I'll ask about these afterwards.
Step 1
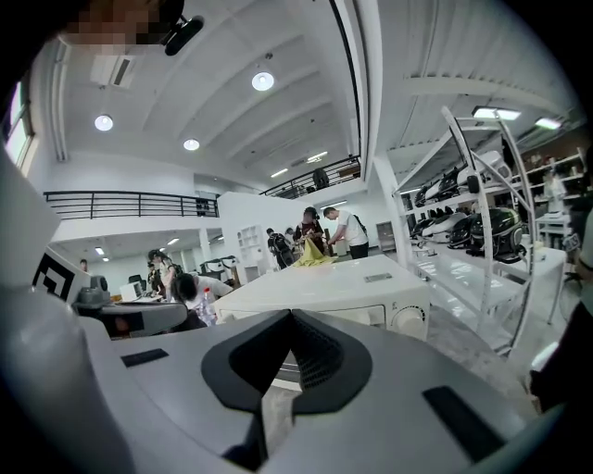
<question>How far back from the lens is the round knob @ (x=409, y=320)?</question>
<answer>Around 0.14 metres.</answer>
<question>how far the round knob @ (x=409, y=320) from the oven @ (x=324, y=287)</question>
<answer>Around 0.15 metres.</answer>
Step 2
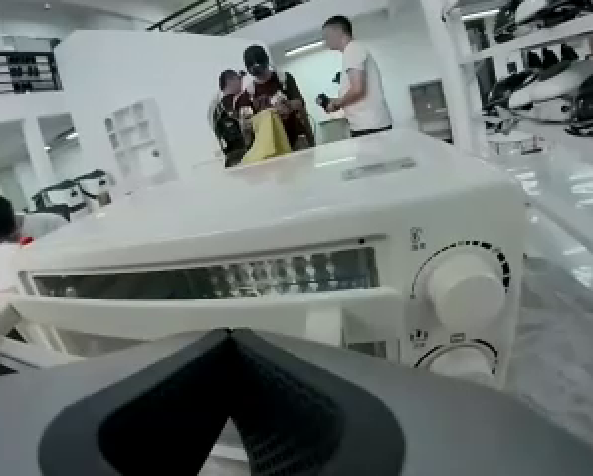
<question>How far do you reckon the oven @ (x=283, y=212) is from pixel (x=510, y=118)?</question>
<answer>Around 2.06 metres.</answer>
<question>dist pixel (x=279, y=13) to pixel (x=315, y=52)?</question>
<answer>Around 0.96 metres.</answer>
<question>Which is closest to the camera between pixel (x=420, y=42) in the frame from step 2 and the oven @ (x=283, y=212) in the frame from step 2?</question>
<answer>The oven @ (x=283, y=212) in the frame from step 2.</answer>
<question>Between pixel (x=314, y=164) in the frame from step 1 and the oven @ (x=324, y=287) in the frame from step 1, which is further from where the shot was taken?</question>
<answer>Pixel (x=314, y=164) in the frame from step 1.</answer>
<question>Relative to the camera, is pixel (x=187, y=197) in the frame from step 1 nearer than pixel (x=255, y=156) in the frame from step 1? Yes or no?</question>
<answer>Yes.</answer>
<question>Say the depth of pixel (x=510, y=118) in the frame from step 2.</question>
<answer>Around 1.60 metres.</answer>
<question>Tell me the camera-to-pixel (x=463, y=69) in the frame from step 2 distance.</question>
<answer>Around 2.21 metres.</answer>
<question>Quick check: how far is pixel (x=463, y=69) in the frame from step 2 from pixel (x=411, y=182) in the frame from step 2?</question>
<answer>Around 2.81 metres.</answer>
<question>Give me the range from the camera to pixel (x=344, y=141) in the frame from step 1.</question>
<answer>Around 4.86 metres.</answer>
